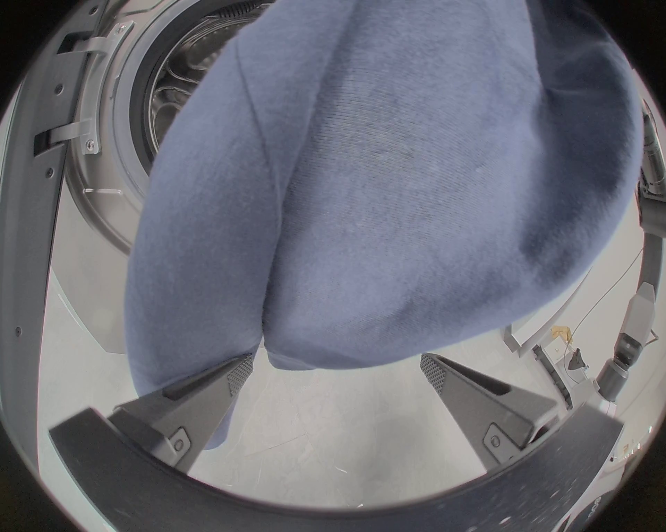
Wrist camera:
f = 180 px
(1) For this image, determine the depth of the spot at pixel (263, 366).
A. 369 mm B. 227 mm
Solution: A. 369 mm
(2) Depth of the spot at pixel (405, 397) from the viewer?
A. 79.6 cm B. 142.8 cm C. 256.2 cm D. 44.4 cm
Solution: D. 44.4 cm
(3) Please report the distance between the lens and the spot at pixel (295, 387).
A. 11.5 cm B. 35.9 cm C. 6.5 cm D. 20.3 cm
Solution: B. 35.9 cm
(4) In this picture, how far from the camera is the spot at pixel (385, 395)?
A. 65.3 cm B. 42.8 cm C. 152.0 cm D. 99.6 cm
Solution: B. 42.8 cm
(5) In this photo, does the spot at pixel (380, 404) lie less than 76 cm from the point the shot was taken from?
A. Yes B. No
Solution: A. Yes
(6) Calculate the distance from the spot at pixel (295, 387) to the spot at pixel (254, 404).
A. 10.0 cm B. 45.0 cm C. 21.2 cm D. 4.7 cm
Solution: A. 10.0 cm
